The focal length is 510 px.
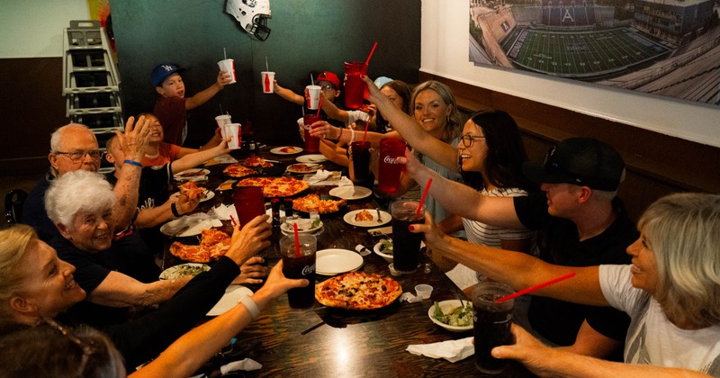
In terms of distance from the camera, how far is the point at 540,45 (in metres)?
3.75

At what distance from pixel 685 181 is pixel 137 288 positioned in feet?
8.78

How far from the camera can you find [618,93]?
3.15m

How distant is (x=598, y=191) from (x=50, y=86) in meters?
7.94

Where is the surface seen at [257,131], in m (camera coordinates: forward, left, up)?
(5.95, 1.18, 0.66)

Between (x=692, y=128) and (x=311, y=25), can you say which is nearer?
(x=692, y=128)

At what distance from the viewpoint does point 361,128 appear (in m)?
4.76

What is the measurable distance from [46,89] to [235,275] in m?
7.29

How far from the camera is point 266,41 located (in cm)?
569

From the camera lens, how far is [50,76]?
24.6 feet

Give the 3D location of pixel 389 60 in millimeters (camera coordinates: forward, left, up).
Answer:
(6152, -351, 1539)

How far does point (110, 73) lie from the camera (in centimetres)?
723

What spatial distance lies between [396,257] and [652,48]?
1888mm

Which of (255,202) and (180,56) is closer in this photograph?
(255,202)

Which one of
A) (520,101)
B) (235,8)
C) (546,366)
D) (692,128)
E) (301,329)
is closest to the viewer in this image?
(546,366)

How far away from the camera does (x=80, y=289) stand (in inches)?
69.6

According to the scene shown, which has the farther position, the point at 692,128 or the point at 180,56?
the point at 180,56

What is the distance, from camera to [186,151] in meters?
4.47

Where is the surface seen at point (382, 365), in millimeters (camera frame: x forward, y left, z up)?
(1636, -70, -564)

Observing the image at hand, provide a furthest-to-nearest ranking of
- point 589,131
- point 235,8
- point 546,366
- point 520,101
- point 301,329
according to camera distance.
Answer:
point 235,8, point 520,101, point 589,131, point 301,329, point 546,366

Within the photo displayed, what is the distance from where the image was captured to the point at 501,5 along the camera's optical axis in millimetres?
4152

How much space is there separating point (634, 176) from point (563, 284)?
1.45m

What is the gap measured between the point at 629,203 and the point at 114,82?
6886 millimetres
